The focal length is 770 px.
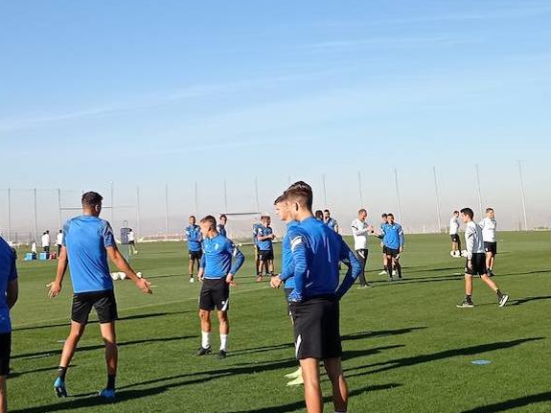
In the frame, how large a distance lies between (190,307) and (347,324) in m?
5.17

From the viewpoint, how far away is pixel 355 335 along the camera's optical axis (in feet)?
44.6

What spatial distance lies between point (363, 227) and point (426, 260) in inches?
480

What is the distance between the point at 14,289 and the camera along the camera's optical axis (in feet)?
21.7

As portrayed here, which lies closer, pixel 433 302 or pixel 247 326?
pixel 247 326

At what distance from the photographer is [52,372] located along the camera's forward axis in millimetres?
10278

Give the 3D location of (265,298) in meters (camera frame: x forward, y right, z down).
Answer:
(20.66, -0.29, 2.43)

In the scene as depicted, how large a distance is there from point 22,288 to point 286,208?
21.1m

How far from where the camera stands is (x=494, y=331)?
45.3 ft

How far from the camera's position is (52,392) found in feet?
29.4

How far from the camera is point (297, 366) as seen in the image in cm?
1058

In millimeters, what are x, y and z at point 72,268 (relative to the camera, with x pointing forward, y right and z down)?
(8532, -2285, 708)

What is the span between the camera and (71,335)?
889 centimetres

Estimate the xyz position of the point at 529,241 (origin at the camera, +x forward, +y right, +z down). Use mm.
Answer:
(60920, 18680, 2616)

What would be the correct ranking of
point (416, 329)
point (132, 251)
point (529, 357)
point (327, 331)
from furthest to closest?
point (132, 251), point (416, 329), point (529, 357), point (327, 331)

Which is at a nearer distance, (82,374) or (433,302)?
(82,374)

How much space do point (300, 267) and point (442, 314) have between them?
10.4m

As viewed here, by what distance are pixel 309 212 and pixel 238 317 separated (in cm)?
1003

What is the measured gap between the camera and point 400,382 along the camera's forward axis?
943cm

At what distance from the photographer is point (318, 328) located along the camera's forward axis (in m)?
6.62

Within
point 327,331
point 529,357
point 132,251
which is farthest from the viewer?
point 132,251

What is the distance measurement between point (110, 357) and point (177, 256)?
43558 millimetres

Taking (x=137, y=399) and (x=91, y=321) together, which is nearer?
(x=137, y=399)
